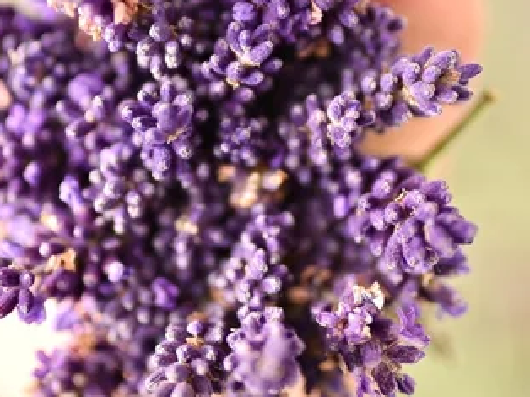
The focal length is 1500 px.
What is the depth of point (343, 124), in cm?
19.9
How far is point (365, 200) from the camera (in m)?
0.200
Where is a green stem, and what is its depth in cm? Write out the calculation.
Pixel: (456, 129)
Opposite edges: (417, 169), (492, 92)
Size in the image = √((492 − 417)² + (169 − 92)²) = 107 px
True size ≈ 1.6 cm
Depth = focal length × true size ÷ size in the image = 1500 × 1.6 ÷ 107 = 22.4 cm
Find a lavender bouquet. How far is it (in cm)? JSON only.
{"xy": [201, 137], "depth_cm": 20.9}
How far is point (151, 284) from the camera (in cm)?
21.0
